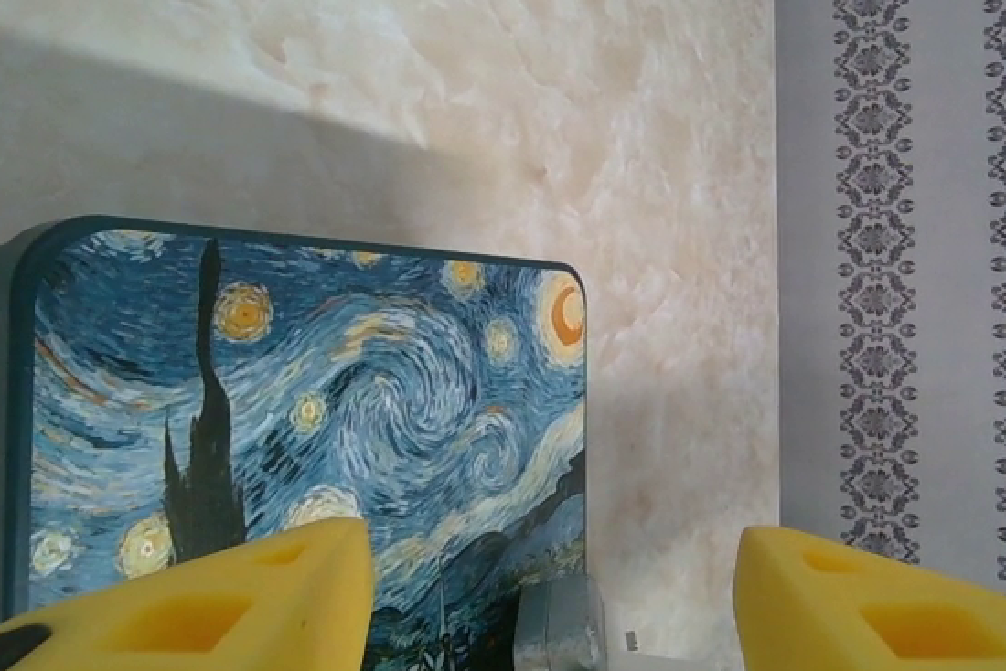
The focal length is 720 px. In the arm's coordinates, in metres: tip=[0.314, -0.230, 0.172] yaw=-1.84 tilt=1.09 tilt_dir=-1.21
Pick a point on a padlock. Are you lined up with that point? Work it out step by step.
Padlock: pixel (560, 646)
Where the gripper would land if it went straight down: (192, 490)
Gap right in the picture ≈ 0.083 m
Gap up in the picture ≈ -0.048 m
Picture right, in the arm's axes = (cos(yaw), sin(yaw)) = (cos(-1.84), sin(-1.84)) = (-0.266, -0.964)
Picture up, in the arm's axes = (-sin(yaw), cos(yaw)) = (0.964, -0.266)
Move = gap right × picture right + gap up × picture up = 0.083 × (-0.266, -0.964) + (-0.048) × (0.964, -0.266) = (-0.068, -0.067) m
New position = tip + move = (0.314, -0.230) + (-0.068, -0.067) = (0.246, -0.297) m
Length of the move = √((-0.068)² + (-0.067)²) = 0.095 m
Lined up (within 0.02 m)? 0.095 ≥ 0.02, so no
